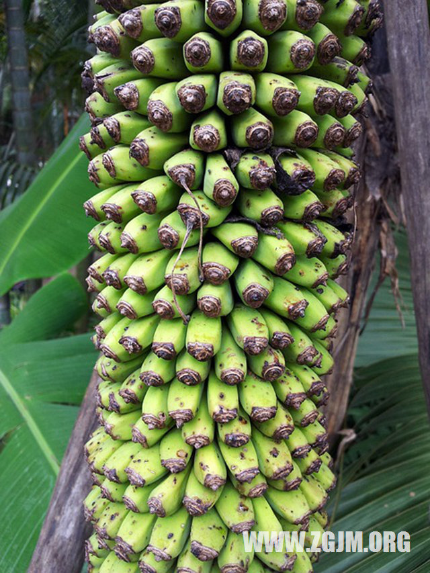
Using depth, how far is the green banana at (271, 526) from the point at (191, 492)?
About 8.0 centimetres
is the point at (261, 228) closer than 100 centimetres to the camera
Yes
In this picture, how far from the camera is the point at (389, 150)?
About 89.8 centimetres
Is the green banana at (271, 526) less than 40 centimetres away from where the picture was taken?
No
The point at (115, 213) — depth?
About 70.2 centimetres
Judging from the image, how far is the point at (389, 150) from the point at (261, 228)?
About 28.6 centimetres
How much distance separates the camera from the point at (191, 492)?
About 68.8 centimetres
